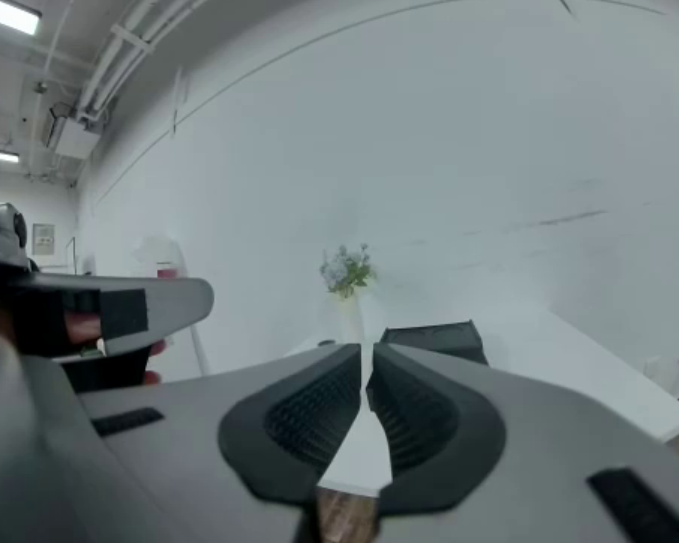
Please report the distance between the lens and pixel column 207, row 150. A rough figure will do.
Around 1.08 meters.

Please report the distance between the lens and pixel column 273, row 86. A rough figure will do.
Around 0.87 meters.

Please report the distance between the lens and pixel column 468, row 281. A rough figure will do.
Around 0.67 meters.

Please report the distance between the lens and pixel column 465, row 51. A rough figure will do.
Around 0.53 meters.

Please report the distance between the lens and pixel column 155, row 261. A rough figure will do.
Around 1.15 meters.

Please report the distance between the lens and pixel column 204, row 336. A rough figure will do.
Around 1.24 meters.

